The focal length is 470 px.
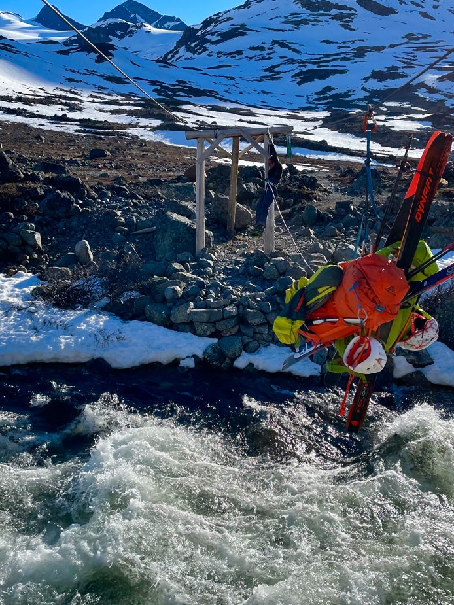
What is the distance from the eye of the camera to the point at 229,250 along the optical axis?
11.4 m

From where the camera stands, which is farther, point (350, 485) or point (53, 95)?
point (53, 95)

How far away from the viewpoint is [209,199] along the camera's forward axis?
45.1 feet

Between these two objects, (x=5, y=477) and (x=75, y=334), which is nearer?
(x=5, y=477)

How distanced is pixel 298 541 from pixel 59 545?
250 centimetres

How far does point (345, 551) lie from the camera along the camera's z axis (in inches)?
194

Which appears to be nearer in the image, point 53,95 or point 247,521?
point 247,521

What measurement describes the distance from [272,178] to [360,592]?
691cm

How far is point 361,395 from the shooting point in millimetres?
4997

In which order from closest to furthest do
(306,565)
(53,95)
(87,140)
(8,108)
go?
1. (306,565)
2. (87,140)
3. (8,108)
4. (53,95)

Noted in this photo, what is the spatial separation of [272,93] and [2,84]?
4289cm

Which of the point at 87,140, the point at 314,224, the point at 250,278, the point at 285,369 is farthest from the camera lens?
the point at 87,140

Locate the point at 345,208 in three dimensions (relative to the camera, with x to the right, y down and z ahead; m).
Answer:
(3.65, -2.90, 14.24)

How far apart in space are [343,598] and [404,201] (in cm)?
386

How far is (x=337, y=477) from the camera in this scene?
19.7 feet

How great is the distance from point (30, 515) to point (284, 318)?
3654mm

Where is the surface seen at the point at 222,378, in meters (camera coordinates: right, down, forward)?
(-0.08, 1.29, 8.06)

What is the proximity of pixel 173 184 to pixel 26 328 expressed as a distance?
8.66 m

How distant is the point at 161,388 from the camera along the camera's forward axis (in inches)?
309

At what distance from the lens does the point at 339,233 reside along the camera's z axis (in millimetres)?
12708

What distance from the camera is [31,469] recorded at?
6083 mm

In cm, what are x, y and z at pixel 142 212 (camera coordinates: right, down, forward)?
(-233, -250, 1310)

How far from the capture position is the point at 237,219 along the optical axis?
12785mm
